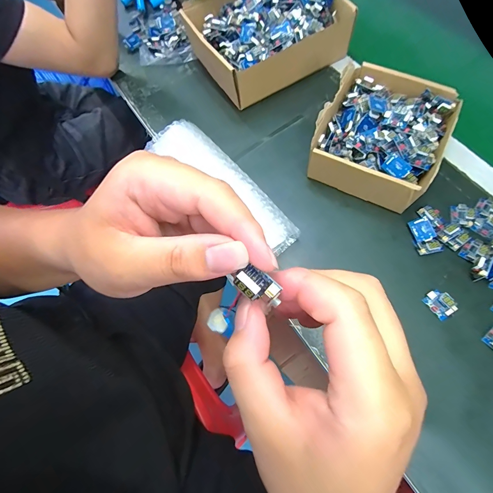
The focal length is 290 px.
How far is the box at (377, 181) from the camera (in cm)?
39.3
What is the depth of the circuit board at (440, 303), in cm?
32.7
